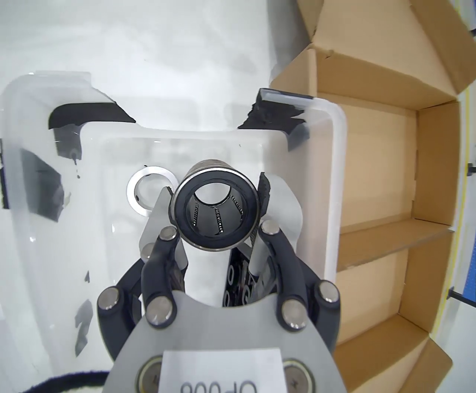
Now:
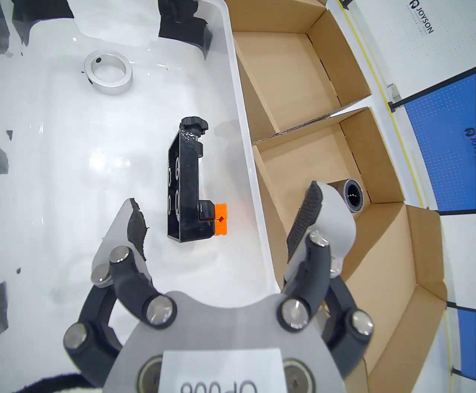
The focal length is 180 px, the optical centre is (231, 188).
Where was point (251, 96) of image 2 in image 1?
hidden
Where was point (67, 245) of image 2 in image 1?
hidden
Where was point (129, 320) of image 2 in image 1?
hidden
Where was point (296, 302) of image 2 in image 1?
on the gripper
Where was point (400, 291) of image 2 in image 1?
out of view
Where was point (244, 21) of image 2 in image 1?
[355, 95]
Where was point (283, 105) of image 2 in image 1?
[351, 201]
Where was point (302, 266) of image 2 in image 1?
on the gripper
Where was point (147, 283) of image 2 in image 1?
on the gripper
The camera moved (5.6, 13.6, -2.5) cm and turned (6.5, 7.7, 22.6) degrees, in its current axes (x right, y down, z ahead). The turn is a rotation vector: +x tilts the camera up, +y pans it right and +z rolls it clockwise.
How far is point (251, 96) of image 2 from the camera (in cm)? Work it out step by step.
Match in image 1: hidden, so can't triangulate
Estimated depth ≈ 20.6 cm
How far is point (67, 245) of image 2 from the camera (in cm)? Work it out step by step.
Match in image 1: hidden, so can't triangulate
Estimated depth ≈ 16.6 cm
